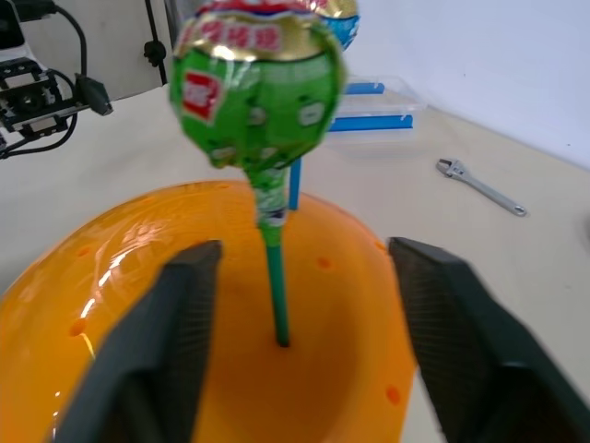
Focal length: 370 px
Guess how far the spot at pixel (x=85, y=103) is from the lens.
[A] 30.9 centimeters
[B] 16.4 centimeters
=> A
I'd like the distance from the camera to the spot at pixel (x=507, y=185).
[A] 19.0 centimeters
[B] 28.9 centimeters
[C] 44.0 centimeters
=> C
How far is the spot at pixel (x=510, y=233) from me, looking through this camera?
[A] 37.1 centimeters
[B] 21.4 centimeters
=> A
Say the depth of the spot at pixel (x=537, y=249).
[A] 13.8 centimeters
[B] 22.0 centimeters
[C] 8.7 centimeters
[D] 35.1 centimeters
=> D
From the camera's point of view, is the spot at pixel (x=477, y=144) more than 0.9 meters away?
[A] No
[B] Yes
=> A
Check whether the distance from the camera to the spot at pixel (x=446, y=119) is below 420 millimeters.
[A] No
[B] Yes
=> A
